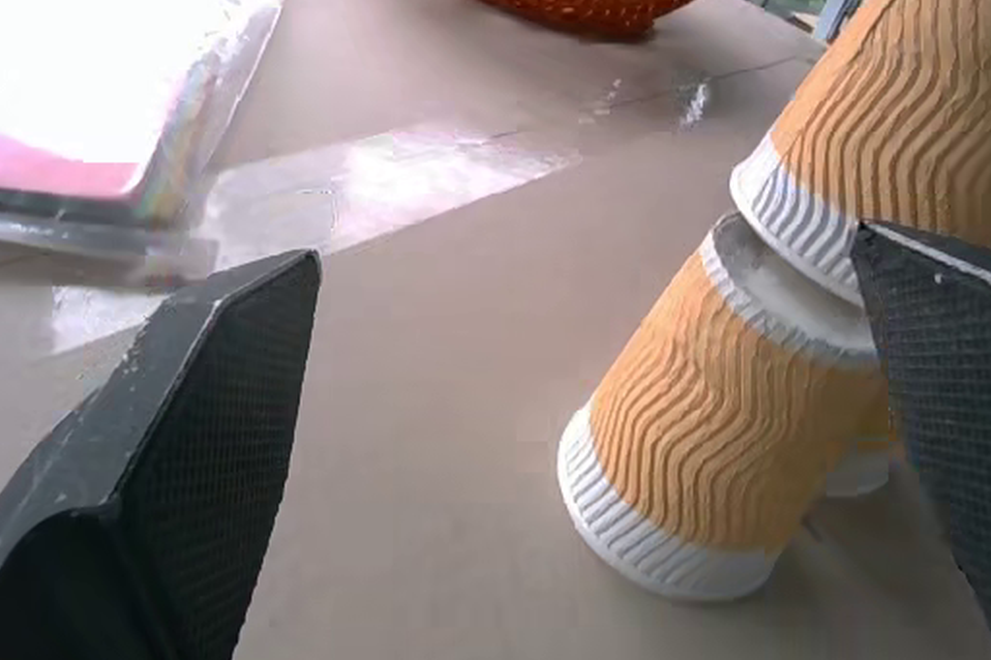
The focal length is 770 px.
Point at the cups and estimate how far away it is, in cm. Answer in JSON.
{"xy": [730, 419], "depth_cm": 17.7}
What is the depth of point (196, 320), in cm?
7.3
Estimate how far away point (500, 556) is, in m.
0.181
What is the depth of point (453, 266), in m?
0.269
